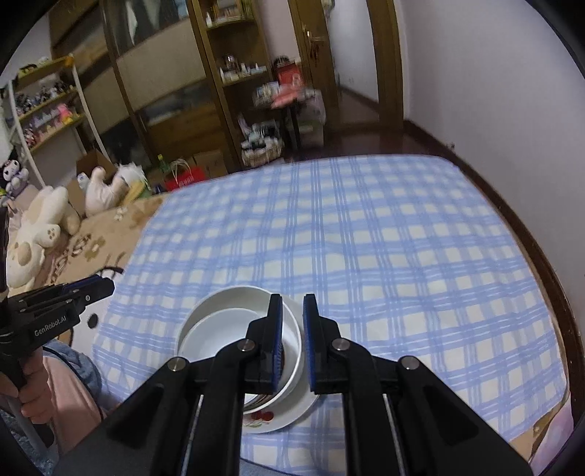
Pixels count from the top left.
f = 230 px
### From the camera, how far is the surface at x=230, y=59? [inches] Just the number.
44.9

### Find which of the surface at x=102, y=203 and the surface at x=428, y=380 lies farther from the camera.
surface at x=102, y=203

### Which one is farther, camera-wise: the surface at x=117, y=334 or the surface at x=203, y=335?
surface at x=117, y=334

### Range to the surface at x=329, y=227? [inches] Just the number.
15.8

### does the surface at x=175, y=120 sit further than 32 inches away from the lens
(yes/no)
Yes.

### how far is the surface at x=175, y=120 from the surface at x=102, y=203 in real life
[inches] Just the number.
36.3

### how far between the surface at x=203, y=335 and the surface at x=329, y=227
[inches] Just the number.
10.9

